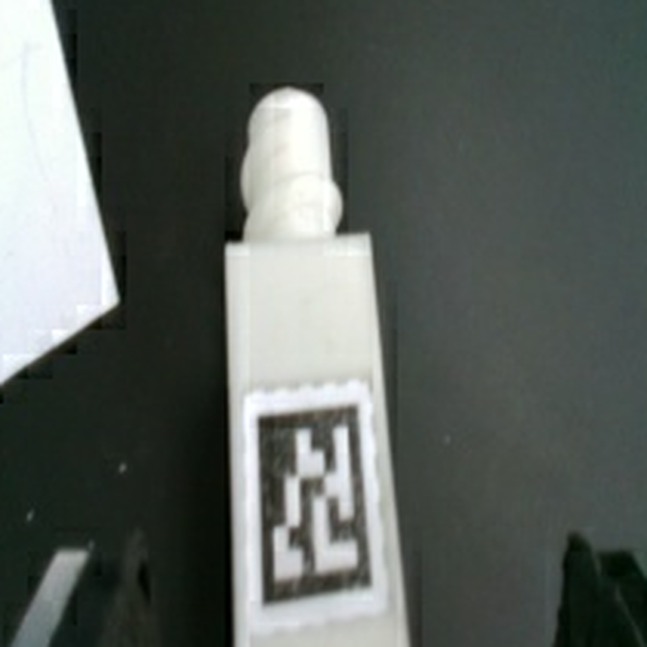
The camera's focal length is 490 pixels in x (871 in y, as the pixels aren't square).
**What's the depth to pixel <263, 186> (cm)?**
11.2

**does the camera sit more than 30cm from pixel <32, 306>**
no

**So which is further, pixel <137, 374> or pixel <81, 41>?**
pixel <81, 41>

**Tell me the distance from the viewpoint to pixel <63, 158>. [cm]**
13.4

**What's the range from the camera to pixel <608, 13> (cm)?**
16.4

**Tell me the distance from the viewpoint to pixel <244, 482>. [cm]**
8.9

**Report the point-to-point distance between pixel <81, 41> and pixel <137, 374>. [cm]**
6.2

